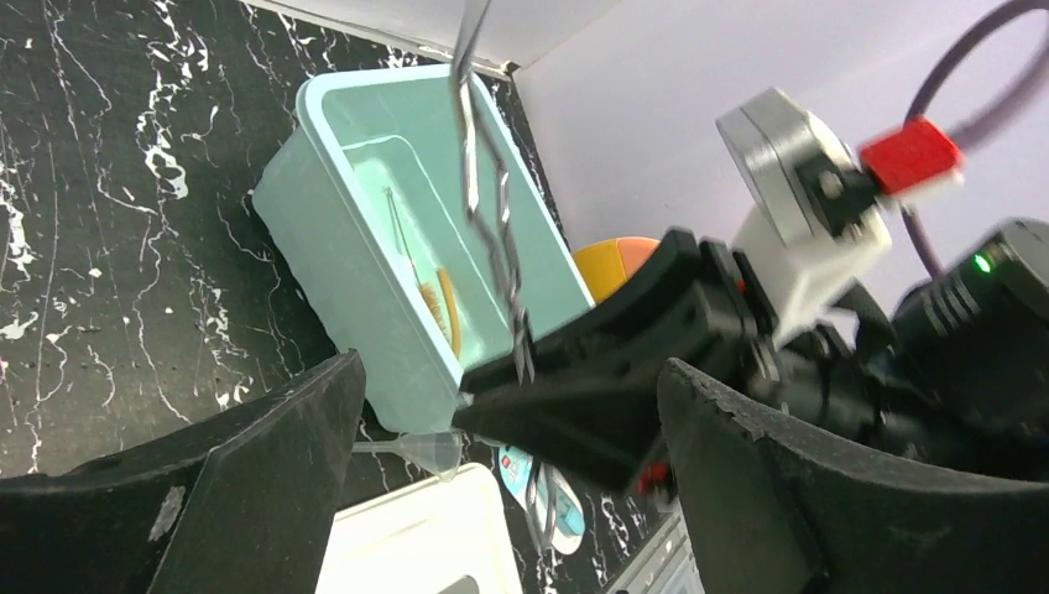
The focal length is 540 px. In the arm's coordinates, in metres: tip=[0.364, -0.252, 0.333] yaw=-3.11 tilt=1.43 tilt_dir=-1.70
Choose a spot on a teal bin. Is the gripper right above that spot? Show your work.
Teal bin: pixel (372, 142)
Spot straight below the gripper: (137, 482)
Gap right in the image ≈ 0.096 m
Gap up in the image ≈ 0.327 m
Image right, in the arm's axes = (cos(yaw), sin(yaw)) = (cos(-3.11), sin(-3.11)) = (-1.000, -0.032)
Image up, in the arm's axes = (-sin(yaw), cos(yaw)) = (0.032, -1.000)
Move = gap right × image right + gap up × image up = 0.096 × (-1.000, -0.032) + 0.327 × (0.032, -1.000) = (-0.086, -0.330) m
Goal = tip + move = (0.364, -0.252) + (-0.086, -0.330) = (0.278, -0.582) m
Length of the move = √((-0.086)² + (-0.330)²) = 0.341 m
Lined up (within 0.02 m)? 0.341 ≥ 0.02, so no
